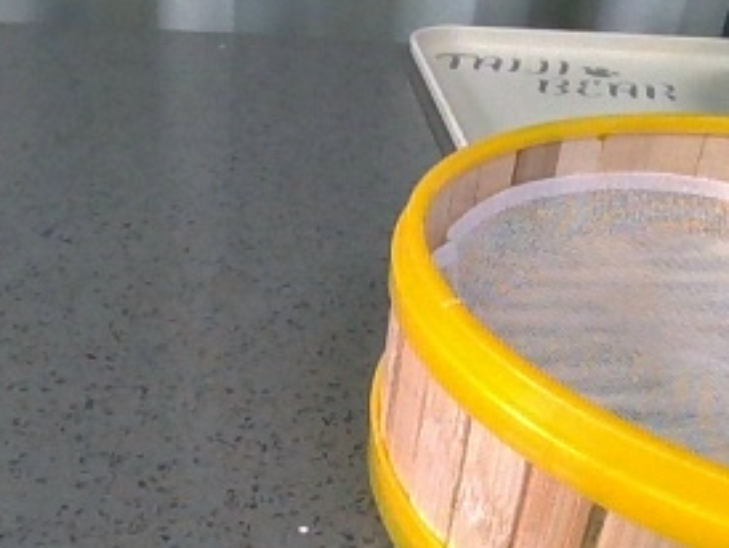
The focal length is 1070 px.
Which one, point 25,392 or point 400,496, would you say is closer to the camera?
point 400,496

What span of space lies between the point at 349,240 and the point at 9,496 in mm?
189

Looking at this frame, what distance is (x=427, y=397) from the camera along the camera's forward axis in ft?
0.76

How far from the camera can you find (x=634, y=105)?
2.014 feet

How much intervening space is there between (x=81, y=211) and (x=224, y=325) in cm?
10.7

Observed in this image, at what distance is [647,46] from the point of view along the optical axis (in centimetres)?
68.9

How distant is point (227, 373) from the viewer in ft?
1.05

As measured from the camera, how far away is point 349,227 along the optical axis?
16.78 inches

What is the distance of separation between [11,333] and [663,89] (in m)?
0.44

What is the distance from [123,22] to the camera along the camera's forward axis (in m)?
0.70

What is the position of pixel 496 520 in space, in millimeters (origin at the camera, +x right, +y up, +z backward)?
(27, -50, -216)

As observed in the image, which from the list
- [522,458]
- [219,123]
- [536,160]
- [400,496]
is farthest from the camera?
[219,123]

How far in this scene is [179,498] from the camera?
10.35 inches

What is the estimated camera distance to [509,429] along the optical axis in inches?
8.04

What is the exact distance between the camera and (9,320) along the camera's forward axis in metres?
0.34

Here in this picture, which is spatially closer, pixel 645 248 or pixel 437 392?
pixel 437 392

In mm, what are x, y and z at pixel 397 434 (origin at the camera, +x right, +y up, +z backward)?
(8, -39, -253)

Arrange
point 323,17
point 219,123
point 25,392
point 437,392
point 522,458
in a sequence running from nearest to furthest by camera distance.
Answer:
point 522,458 → point 437,392 → point 25,392 → point 219,123 → point 323,17

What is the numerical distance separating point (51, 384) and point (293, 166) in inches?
8.01

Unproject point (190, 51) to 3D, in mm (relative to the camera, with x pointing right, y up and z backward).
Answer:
(-105, 131, -642)

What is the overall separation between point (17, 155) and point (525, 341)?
274mm

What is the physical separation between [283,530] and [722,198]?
0.20m

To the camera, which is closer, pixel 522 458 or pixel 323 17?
pixel 522 458
